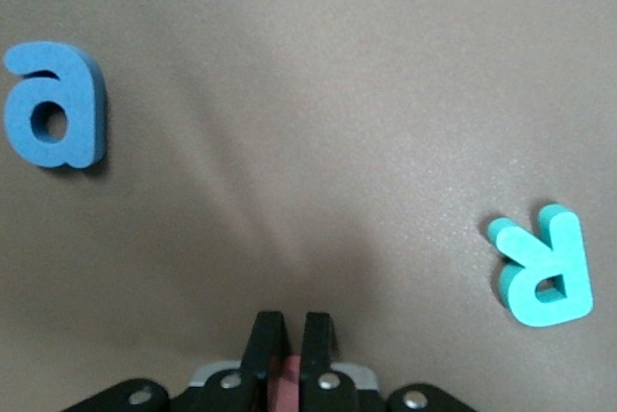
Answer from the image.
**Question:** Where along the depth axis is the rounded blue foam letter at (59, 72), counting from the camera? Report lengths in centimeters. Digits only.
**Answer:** 13.4

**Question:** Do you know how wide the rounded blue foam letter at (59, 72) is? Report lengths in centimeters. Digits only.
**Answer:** 2.5

